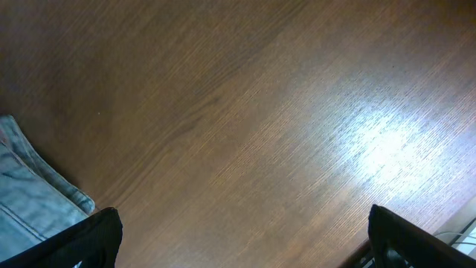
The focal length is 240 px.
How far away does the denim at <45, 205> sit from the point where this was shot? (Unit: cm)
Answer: The denim at <45, 205> sits about 33.8cm away.
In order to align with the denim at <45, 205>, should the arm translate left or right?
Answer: Left, I think.
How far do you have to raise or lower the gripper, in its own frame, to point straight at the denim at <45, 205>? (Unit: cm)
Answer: You'd move 16.2cm down.
